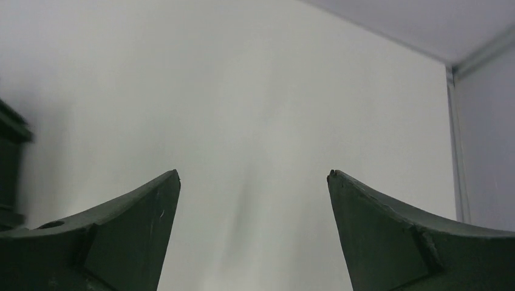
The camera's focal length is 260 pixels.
- the black bin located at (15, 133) offset from the jaw tips along pointing direction (centimetres): 10.0
- the black bin side relative to gripper (left/right): left
